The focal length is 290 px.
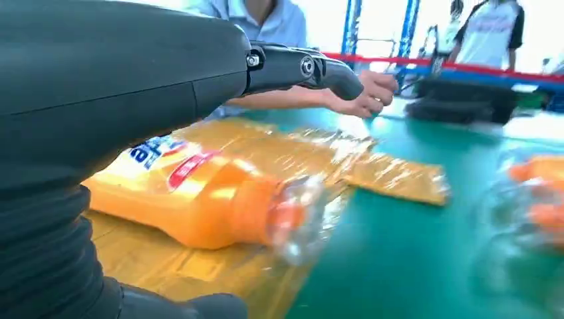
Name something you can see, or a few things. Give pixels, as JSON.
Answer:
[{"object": "sheet", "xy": [398, 178]}]

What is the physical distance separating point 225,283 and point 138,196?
0.100m

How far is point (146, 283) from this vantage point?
20.9 cm

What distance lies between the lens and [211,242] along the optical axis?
8.93 inches

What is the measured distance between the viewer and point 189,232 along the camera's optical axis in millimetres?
220

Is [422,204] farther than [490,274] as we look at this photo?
Yes

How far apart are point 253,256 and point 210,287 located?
0.142 feet

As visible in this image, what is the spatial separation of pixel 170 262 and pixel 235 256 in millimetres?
51

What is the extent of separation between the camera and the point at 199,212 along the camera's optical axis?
0.216m

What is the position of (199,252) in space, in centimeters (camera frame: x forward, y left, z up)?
(23.7, 7.2, -7.6)

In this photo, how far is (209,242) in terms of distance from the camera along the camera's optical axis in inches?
8.91

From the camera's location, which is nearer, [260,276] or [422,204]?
[260,276]

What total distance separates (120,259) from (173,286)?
0.057 metres

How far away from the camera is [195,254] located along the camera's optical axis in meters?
0.235

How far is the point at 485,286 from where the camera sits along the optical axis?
0.226 meters

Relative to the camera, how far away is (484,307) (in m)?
0.207

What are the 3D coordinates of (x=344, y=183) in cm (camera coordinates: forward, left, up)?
(37.9, -7.6, -2.9)
